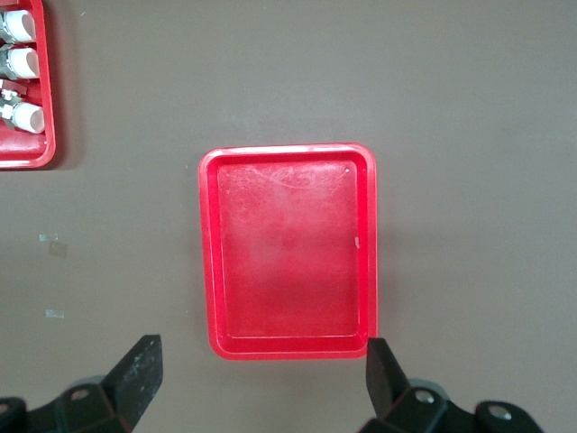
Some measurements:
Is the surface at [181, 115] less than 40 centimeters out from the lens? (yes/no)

no

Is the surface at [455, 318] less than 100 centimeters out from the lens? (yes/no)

yes

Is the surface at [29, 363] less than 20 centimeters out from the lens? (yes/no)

no

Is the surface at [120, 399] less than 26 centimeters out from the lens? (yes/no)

yes

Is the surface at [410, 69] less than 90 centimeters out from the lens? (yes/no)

yes

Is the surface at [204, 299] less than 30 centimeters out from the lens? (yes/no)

no

